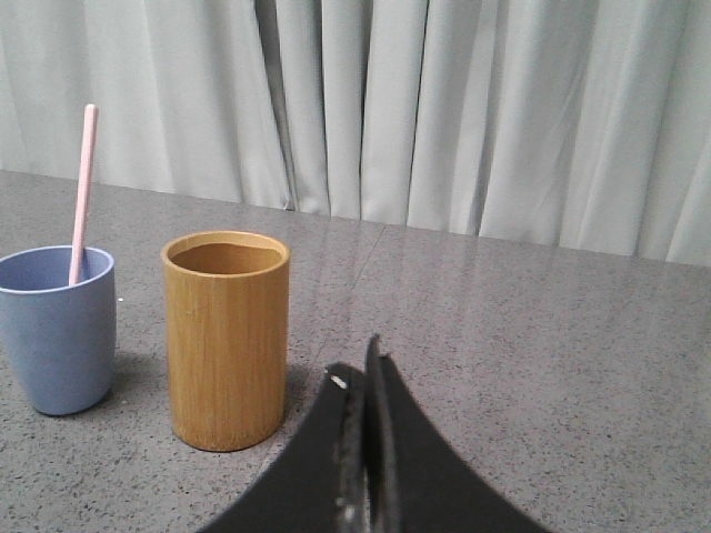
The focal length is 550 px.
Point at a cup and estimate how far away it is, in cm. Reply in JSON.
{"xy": [58, 327], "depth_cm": 35.7}
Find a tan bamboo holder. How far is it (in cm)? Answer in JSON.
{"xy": [226, 277], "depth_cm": 32.4}
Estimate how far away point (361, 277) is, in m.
0.65
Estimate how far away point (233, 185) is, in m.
0.87
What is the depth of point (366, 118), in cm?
79.3
